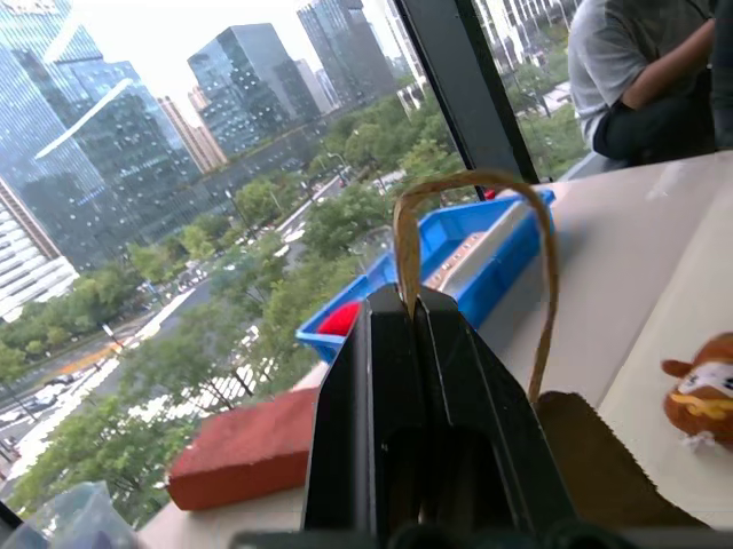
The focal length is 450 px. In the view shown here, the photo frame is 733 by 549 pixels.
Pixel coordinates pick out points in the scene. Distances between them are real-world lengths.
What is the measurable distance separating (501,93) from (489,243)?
763 millimetres

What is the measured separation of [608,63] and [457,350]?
1.124m

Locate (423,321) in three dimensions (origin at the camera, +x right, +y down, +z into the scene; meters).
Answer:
(0.010, 0.007, 0.077)

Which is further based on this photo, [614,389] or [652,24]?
[652,24]

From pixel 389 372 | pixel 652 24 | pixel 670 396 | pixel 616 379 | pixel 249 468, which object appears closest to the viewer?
pixel 389 372

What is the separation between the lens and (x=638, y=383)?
34.2 centimetres

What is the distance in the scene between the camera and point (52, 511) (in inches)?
16.64

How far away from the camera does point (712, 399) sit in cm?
26.4

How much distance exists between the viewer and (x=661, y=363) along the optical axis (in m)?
0.320

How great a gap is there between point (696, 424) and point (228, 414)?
1.504 feet

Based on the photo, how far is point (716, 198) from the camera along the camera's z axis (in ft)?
1.658

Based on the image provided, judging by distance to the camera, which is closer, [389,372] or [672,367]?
[389,372]

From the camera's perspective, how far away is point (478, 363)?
68 millimetres

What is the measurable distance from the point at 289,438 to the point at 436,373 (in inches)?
16.32

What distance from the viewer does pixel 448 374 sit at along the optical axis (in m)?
0.066

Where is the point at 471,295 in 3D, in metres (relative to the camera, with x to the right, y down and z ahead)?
(0.119, 0.017, 0.502)

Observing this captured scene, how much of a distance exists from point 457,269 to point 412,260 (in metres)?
0.434

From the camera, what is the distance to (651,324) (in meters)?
0.389

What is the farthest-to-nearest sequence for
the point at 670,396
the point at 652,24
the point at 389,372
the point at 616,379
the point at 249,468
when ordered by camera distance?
the point at 652,24 > the point at 249,468 > the point at 616,379 > the point at 670,396 > the point at 389,372

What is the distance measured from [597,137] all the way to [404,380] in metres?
1.122

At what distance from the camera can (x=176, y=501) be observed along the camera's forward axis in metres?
0.486

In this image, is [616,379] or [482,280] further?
[482,280]

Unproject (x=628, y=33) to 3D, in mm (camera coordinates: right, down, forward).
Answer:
(559, -524, 945)
